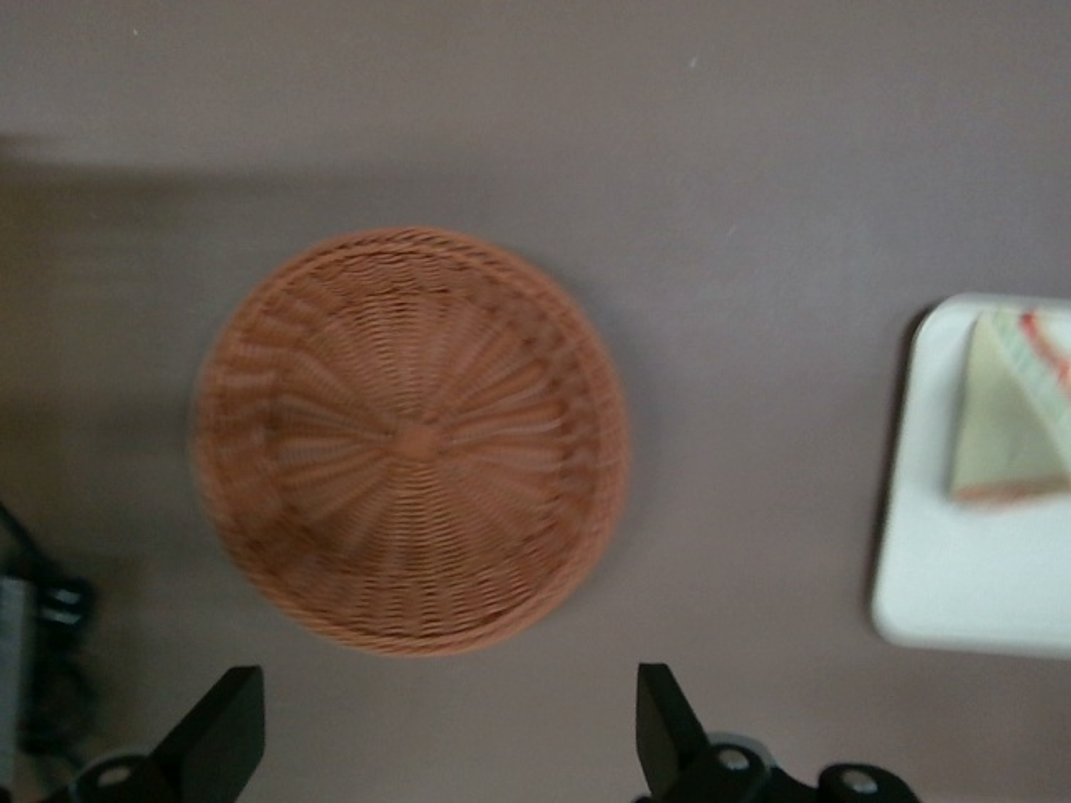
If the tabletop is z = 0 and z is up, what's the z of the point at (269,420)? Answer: 18 mm
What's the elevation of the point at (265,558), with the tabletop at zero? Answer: 46 mm
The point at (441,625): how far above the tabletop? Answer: 44 mm
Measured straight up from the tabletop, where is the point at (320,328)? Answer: 18 mm
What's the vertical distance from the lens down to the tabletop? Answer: 487 mm
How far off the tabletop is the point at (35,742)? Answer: 15 mm
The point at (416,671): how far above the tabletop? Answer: 0 mm
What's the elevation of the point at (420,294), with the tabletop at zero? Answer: 16 mm
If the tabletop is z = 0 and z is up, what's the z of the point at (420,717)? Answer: 0 mm
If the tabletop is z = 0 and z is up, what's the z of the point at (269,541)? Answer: 38 mm
